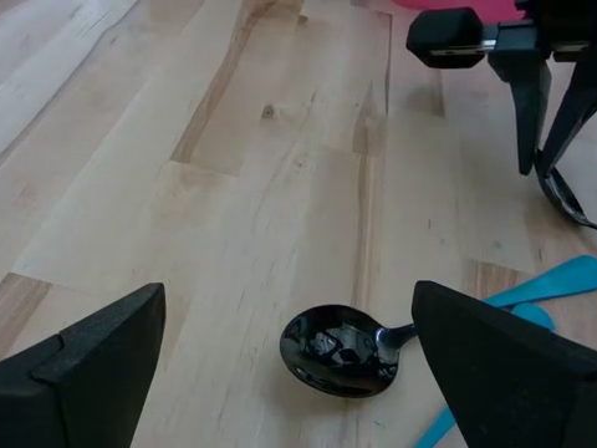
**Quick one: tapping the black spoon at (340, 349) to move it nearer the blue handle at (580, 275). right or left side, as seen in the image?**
left

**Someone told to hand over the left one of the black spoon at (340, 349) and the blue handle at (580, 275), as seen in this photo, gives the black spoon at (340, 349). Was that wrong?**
no

